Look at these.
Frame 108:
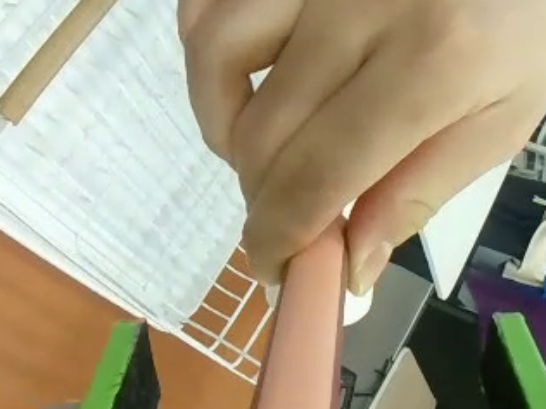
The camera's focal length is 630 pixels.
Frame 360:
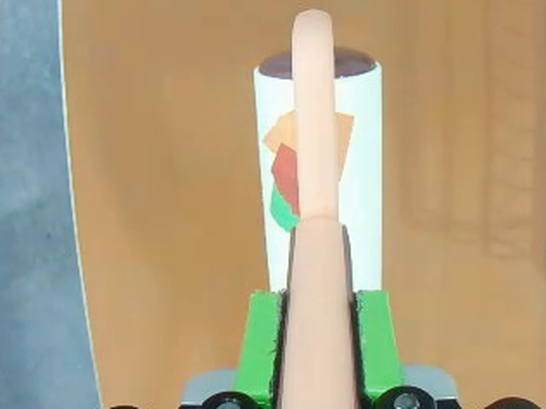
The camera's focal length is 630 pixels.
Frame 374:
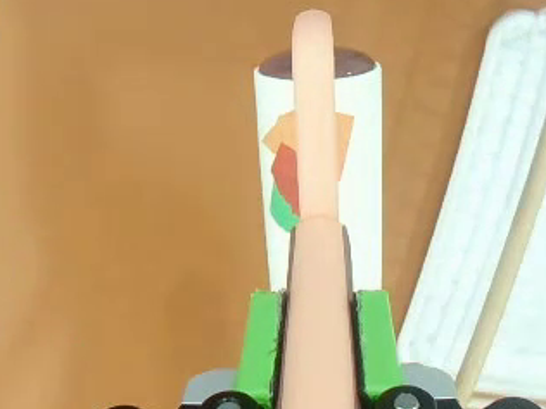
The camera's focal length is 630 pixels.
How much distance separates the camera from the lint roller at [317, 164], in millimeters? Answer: About 167 millimeters from the camera.
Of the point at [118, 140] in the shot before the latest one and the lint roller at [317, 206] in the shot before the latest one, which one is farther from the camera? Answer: The point at [118, 140] in the shot before the latest one is further away.
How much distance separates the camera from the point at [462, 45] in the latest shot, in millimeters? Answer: Roughly 472 millimeters from the viewpoint.
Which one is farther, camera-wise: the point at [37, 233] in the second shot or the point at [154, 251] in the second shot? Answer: Farther: the point at [37, 233] in the second shot
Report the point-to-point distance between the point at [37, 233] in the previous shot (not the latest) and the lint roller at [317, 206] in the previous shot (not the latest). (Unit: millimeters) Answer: Estimated: 1300 millimeters.
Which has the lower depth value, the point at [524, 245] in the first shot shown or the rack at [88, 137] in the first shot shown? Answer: The rack at [88, 137] in the first shot shown is the nearer one.
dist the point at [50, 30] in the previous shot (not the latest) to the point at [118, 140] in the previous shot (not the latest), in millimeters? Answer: Close to 925 millimeters.
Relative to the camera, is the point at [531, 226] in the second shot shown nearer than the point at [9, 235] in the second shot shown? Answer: yep
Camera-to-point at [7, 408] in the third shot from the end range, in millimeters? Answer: Roughly 511 millimeters.
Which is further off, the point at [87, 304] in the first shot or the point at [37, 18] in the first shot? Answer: The more distant is the point at [87, 304] in the first shot.
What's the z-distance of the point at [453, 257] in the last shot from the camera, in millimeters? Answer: Maybe 506 millimeters.
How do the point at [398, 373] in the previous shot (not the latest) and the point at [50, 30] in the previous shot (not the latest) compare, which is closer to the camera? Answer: The point at [398, 373] in the previous shot (not the latest), I think.
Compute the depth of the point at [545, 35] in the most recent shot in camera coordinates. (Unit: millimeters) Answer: The point at [545, 35] in the most recent shot sits about 480 millimeters away.
